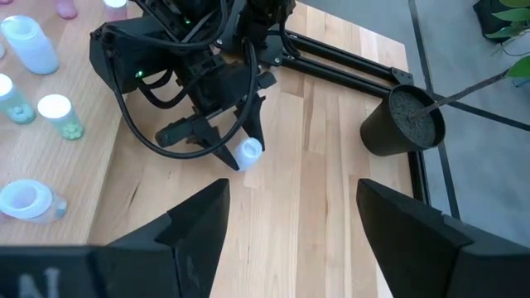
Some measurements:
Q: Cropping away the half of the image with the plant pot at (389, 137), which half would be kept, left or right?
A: left
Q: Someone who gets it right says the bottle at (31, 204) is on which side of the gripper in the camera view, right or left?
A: left
